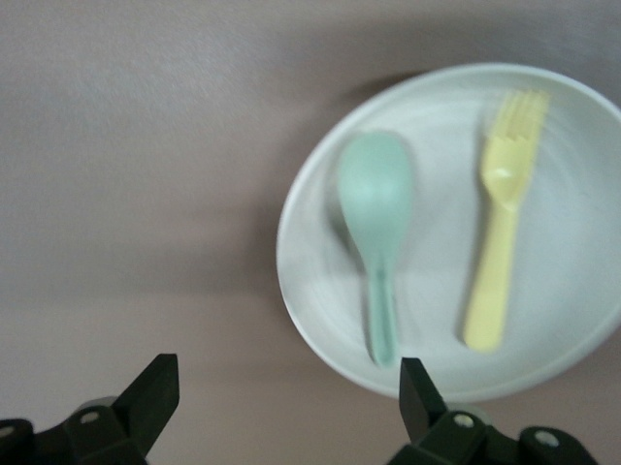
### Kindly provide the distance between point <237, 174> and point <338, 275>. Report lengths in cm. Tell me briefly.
Point <237, 174> and point <338, 275> sit about 8.4 cm from each other.

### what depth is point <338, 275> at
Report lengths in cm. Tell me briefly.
In camera coordinates, point <338, 275> has a depth of 22.9 cm.

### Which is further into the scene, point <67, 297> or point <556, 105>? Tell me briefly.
Of point <67, 297> and point <556, 105>, the more remote from the camera is point <67, 297>.

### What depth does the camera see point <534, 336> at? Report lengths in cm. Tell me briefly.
Point <534, 336> sits 24.0 cm from the camera.

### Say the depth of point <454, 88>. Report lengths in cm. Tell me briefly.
Looking through the camera, point <454, 88> is about 18.4 cm away.

